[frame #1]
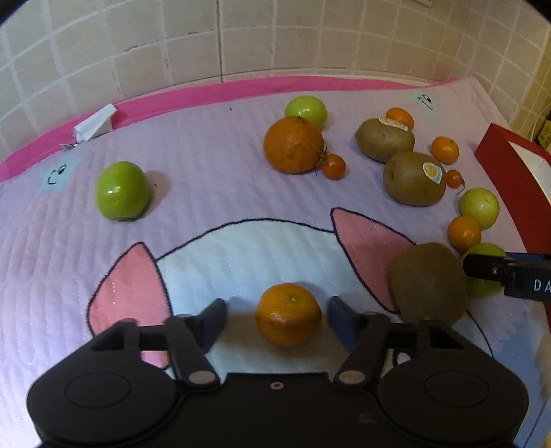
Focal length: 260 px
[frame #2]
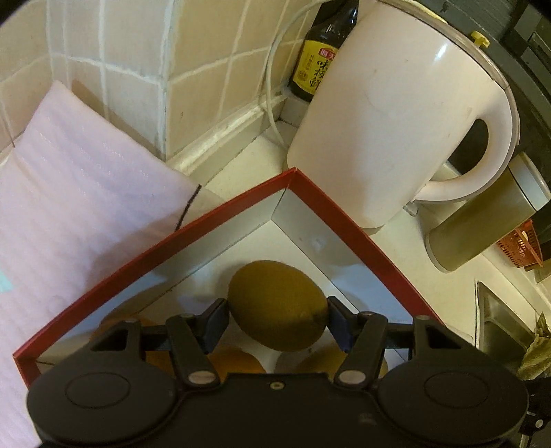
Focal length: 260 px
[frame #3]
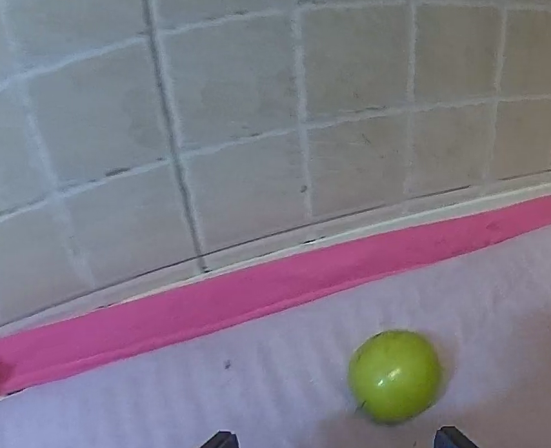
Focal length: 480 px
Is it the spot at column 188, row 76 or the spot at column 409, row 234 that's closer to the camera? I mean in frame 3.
The spot at column 188, row 76 is closest.
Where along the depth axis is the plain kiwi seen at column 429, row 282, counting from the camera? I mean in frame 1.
Estimated at 14.5 cm.
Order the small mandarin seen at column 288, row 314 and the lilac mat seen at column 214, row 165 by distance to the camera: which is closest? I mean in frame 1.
The small mandarin is the nearer one.
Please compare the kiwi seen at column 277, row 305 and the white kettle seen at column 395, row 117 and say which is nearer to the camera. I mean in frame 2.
It's the kiwi.
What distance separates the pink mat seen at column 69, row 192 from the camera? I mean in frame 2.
It's roughly 15.4 cm from the lens.
